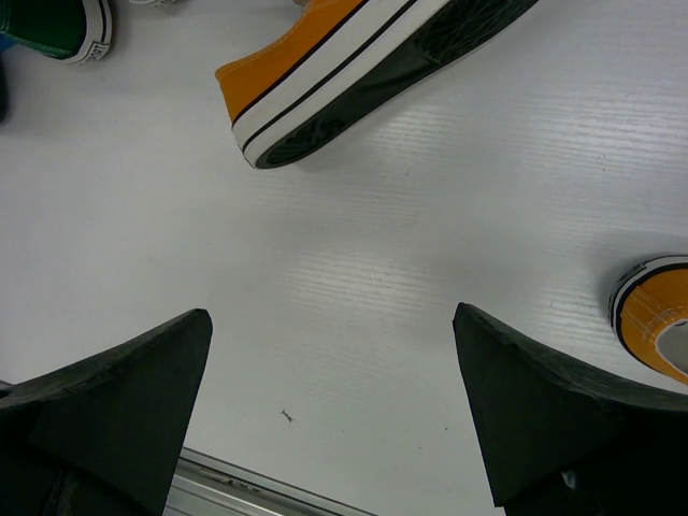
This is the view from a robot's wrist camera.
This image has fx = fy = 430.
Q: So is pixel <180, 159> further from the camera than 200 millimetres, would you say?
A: Yep.
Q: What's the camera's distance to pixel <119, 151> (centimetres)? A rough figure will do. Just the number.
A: 36
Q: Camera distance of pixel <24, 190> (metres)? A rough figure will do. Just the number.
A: 0.41
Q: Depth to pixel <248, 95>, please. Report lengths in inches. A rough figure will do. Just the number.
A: 10
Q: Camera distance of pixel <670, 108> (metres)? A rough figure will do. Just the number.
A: 0.23
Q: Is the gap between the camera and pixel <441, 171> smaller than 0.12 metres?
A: Nope.
